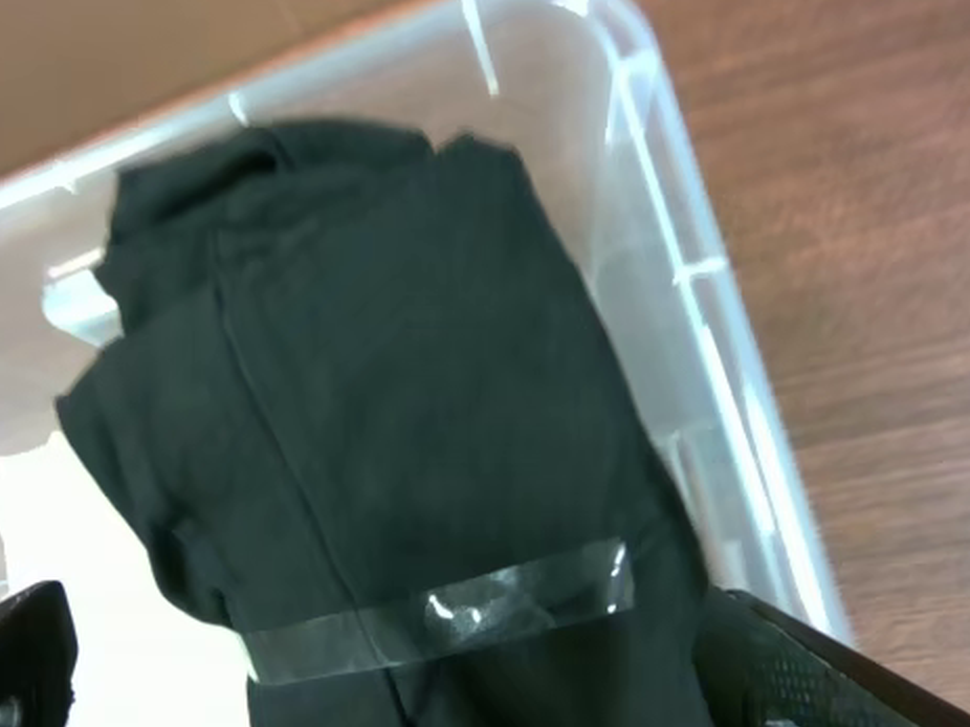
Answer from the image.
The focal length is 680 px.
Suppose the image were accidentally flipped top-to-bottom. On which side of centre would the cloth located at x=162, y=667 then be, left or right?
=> Left.
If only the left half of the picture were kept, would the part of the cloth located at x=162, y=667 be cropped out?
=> No.
